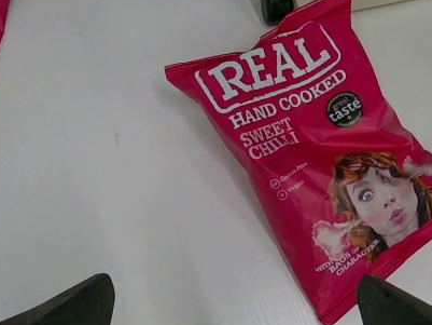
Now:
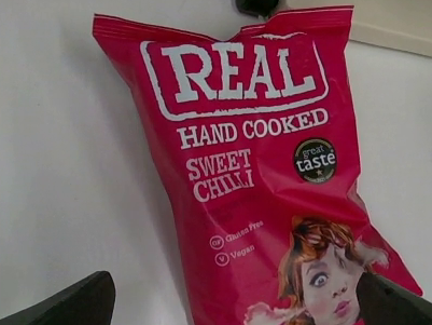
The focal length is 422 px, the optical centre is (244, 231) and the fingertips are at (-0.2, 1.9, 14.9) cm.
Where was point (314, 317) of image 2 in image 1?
[372, 226]
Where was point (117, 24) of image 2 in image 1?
[179, 67]
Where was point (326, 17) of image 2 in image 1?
[328, 2]
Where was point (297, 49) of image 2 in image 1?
[310, 34]
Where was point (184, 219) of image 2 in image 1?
[252, 176]
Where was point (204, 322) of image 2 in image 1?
[287, 247]
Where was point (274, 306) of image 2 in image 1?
[333, 221]
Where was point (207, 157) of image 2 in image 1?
[255, 130]
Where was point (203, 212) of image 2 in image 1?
[259, 165]
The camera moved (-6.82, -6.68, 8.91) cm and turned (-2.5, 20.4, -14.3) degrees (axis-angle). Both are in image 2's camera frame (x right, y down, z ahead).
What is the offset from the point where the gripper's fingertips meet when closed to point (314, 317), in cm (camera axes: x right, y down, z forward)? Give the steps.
Same point in image 1: (372, 226)
Lens distortion: small
With the camera's turn undone = (372, 226) rotated by (2.5, -20.4, 14.3) degrees = (219, 220)
Shift in y = 220 - 317 = -97 px
Pixels from centre = 220 - 231 = -11 px
Depth = (focal length × move down - pixels from centre × move ahead) / shift = (422 × (-6.68) - (-11) × 8.91) / (-97) = (-2818.96 - (-98.01)) / (-97) = -2720.95 / (-97) = 28.1 cm
Right of the camera = (x - centre x) × depth / focal length = (314 - 244) × 28.1 / 422 = 4.7 cm
Down from the camera = (y - centre y) × depth / focal length = (317 - 231) × 28.1 / 422 = 5.7 cm
From the fingertips = (right, down, depth) - fingertips = (4.7, 5.7, 28.1) - (-0.2, 1.9, 14.9) = (4.9, 3.8, 13.2) cm
Between the fingers? no
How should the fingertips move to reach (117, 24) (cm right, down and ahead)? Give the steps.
Same point in image 1: (179, 67)
Lens distortion: small
With the camera's turn undone = (179, 67) rotated by (2.5, -20.4, 14.3) degrees = (61, -7)
Shift in x = 61 - 117 = -56 px
Pixels from centre = 61 - 244 = -183 px
Depth = (focal length × move right - pixels from centre × move ahead) / shift = (422 × (-6.82) - (-183) × 8.91) / (-56) = (-2878.04 - (-1630.53)) / (-56) = -1247.51 / (-56) = 22.3 cm
Right of the camera ≈ -6.7 cm
Down from the camera ≈ -11.1 cm
From the fingertips = (right, down, depth) - fingertips = (-6.7, -11.1, 22.3) - (-0.2, 1.9, 14.9) = (-6.5, -13.0, 7.4) cm
Between the fingers? no
